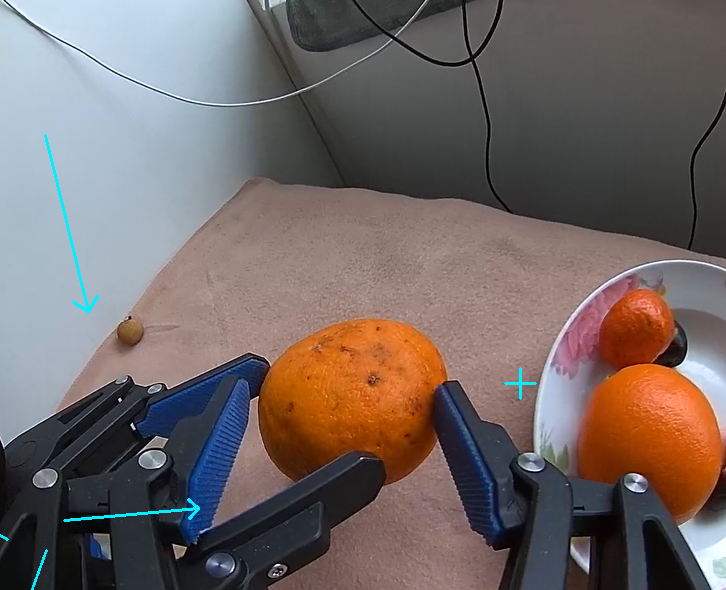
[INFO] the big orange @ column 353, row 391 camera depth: 11.7 centimetres.
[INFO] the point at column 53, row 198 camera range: 27.4 centimetres.
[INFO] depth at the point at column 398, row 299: 26.7 centimetres.
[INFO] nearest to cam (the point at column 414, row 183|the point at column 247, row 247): The point at column 247, row 247.
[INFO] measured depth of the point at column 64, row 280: 30.4 centimetres.
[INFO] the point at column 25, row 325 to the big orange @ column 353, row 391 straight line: 36.9 centimetres.
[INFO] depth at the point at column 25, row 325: 27.3 centimetres.
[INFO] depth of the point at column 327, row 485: 8.4 centimetres.
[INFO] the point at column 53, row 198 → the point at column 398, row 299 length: 33.8 centimetres.
